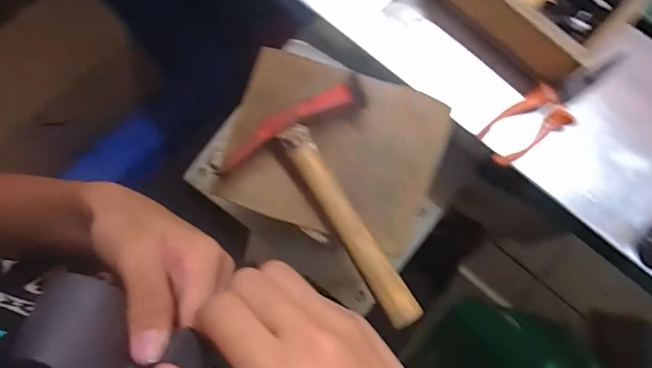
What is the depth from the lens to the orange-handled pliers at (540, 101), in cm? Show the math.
Edge pixels: (491, 155), (610, 70)
Physical size parallel to the image plane ~ 14.2 cm
Size in the image = sqrt((610 - 491)**2 + (155 - 70)**2) = 146 px
Focal length ~ 450 px
Distance = focal length * physical size / size in the image = 450 * 14.2 / 146 = 43.8 cm
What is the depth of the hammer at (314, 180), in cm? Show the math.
Edge pixels: (331, 87), (398, 329)
Physical size parallel to the image plane ~ 21.3 cm
Size in the image = sqrt((398 - 331)**2 + (329 - 87)**2) = 251 px
Distance = focal length * physical size / size in the image = 450 * 21.3 / 251 = 38.2 cm
